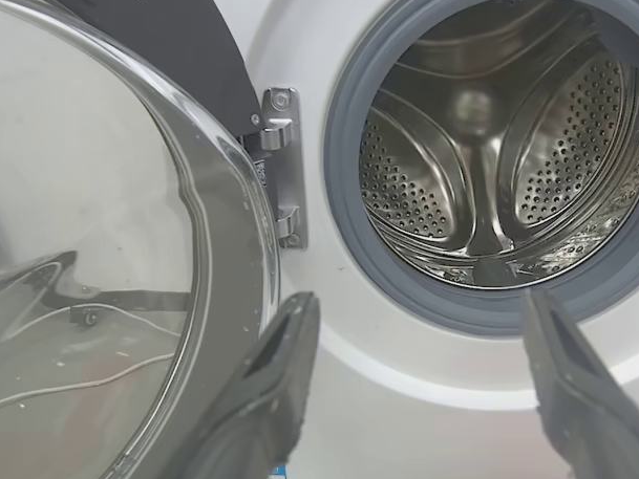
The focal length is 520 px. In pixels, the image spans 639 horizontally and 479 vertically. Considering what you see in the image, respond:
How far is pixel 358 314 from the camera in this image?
515mm

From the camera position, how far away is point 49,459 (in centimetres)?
31.4

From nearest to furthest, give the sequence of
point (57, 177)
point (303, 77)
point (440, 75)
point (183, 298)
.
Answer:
point (57, 177)
point (183, 298)
point (303, 77)
point (440, 75)

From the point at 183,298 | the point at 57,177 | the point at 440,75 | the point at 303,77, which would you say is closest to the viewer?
the point at 57,177

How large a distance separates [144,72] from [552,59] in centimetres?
63.0

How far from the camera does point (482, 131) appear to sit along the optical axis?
31.28 inches

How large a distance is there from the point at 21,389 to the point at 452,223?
0.68m

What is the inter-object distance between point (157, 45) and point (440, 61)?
1.719 feet

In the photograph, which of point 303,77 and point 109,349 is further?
point 303,77

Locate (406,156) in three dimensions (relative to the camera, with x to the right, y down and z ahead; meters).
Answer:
(0.137, -0.132, 0.822)

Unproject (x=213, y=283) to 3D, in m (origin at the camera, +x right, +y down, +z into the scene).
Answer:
(-0.068, 0.030, 0.357)

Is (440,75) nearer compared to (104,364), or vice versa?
(104,364)

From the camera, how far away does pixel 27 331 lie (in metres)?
0.30

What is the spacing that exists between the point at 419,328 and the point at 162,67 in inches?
12.77

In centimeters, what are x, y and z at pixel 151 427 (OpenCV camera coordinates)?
(-10.8, 12.3, 35.5)

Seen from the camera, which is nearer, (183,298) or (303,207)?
(183,298)

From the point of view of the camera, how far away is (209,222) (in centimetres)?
33.5

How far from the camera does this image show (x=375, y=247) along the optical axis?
19.29 inches

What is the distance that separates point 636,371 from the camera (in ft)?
1.53

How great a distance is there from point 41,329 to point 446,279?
1.161ft

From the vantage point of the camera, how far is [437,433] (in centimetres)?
53.5

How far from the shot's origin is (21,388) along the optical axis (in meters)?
0.30

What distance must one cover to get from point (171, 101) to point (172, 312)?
0.14m
